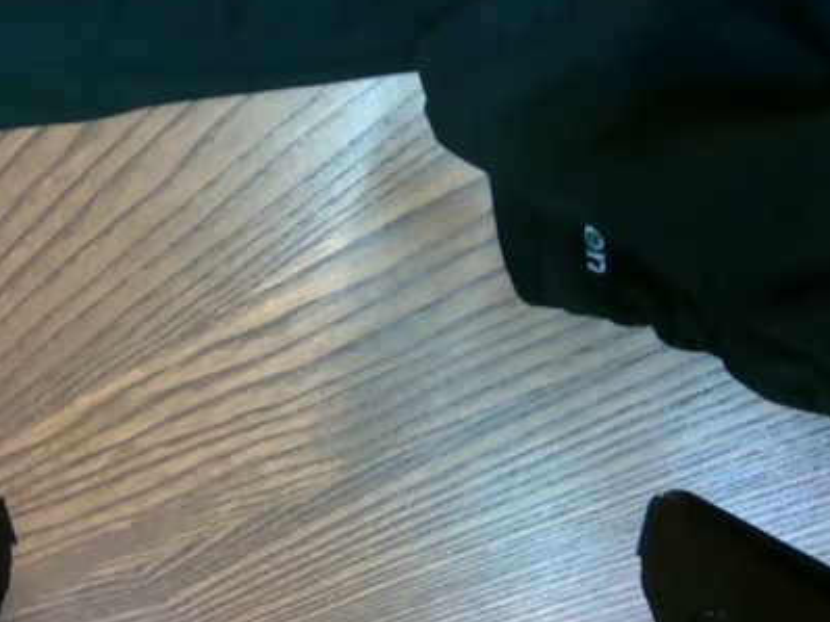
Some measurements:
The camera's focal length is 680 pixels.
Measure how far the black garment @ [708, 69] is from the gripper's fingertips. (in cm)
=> Roughly 11.5 cm.
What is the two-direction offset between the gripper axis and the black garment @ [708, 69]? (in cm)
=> Right by 7.6 cm, up by 5.3 cm.
